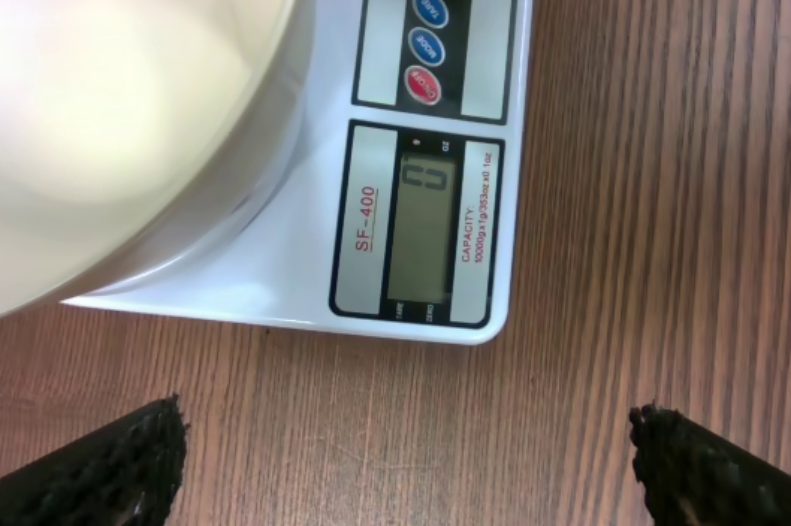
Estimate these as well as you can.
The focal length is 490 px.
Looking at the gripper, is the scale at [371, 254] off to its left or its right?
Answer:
Left, I think.
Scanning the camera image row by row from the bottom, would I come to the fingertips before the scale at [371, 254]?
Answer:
Yes.
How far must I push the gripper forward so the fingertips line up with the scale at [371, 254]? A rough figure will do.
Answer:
8 cm from the fingertips.
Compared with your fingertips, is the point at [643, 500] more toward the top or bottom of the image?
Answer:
The point at [643, 500] is nearer the bottom of the image than the fingertips.
